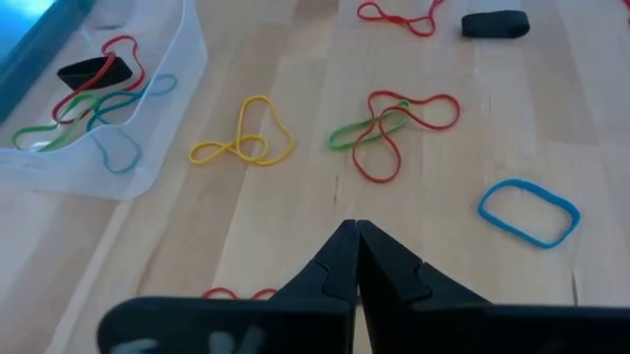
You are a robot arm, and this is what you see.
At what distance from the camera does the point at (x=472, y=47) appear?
Around 12.4 inches.
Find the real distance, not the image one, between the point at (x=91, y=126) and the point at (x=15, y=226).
Around 3.8 inches.
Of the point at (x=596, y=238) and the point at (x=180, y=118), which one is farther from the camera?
The point at (x=180, y=118).
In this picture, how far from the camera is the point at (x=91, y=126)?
The depth is 11.0 inches.
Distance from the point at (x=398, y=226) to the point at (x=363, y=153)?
About 2.6 inches, straight-line.
